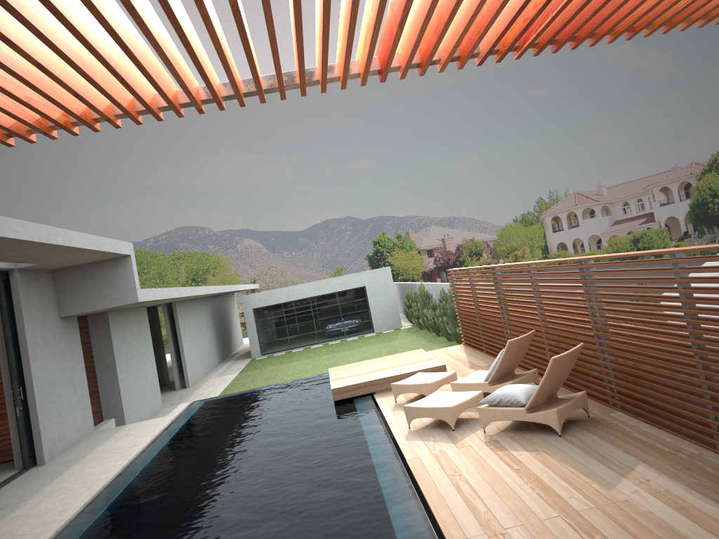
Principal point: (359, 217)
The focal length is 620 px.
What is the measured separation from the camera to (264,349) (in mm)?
27504

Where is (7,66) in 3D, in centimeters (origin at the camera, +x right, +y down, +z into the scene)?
(-131, -56, 232)

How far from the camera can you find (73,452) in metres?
10.7

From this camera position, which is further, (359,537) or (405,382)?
(405,382)

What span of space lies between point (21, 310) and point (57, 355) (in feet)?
4.68

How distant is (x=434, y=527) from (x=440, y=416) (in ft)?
4.63

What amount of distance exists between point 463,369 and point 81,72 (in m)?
9.77

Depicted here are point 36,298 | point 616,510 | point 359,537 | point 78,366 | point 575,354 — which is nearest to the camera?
point 616,510

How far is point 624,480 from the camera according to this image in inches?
198

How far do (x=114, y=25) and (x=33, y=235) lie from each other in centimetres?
664

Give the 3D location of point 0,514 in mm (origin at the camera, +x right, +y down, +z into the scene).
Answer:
(-4487, 3708, 7753)

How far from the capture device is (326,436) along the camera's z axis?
841 centimetres

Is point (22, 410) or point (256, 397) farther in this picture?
point (256, 397)

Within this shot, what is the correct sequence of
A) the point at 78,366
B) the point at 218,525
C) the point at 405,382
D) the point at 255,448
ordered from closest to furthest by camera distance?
the point at 218,525
the point at 255,448
the point at 405,382
the point at 78,366

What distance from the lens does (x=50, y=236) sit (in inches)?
331

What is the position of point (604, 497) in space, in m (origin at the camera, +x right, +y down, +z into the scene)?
(1.90, 2.17, 4.79)

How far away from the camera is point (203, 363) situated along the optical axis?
24294 millimetres

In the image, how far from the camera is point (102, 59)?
2.42 m

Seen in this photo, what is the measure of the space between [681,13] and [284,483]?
5801mm

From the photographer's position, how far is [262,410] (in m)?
11.2

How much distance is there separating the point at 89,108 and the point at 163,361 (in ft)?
74.5

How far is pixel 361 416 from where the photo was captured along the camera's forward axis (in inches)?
361

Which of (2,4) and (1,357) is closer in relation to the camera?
(2,4)
